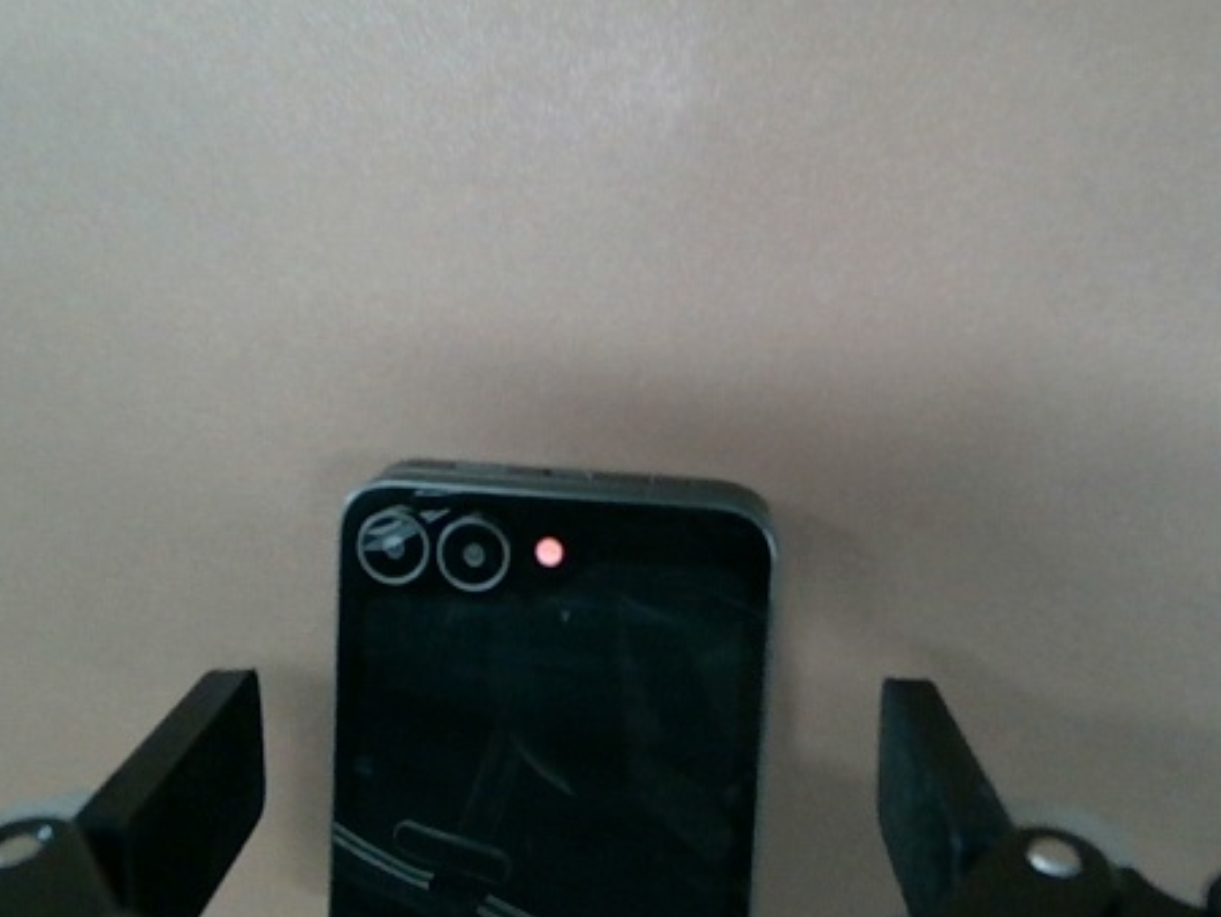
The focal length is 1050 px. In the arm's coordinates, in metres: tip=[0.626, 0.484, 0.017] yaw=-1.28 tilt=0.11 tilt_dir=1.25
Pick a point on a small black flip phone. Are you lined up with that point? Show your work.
Small black flip phone: pixel (549, 712)
Spot straight below the gripper: (586, 685)
Gap right in the image ≈ -0.006 m
Gap up in the image ≈ -0.005 m
Image right, in the arm's axes = (cos(yaw), sin(yaw)) = (cos(-1.28), sin(-1.28)) = (0.287, -0.958)
Image up, in the arm's axes = (-sin(yaw), cos(yaw)) = (0.958, 0.287)
Move = gap right · image right + gap up · image up = -0.006 · (0.287, -0.958) + (-0.005) · (0.958, 0.287) = (-0.007, 0.004) m
Goal = tip + move = (0.626, 0.484) + (-0.007, 0.004) = (0.619, 0.488) m
Length of the move = √((-0.007)² + 0.004²) = 0.008 m
Lined up (within 0.02 m)? 0.008 < 0.02, so yes
